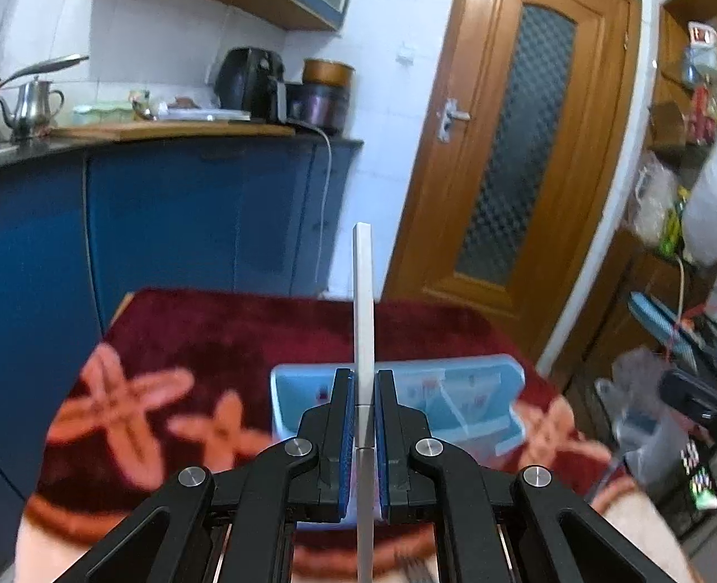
Query: the depth at the point at (570, 286) (centimeters)? No need to be exact. Tell me briefly.
Result: Around 136 cm.
Query: the depth at the point at (569, 126) (centimeters)? No need to be exact. Tell me briefly.
Result: Around 112 cm.
Query: the depth at the point at (606, 112) (centimeters)? No need to be exact. Tell me briefly.
Result: Around 103 cm.
Query: the depth at the point at (420, 18) (centimeters)? No need to be exact. Tell me briefly.
Result: Around 116 cm.
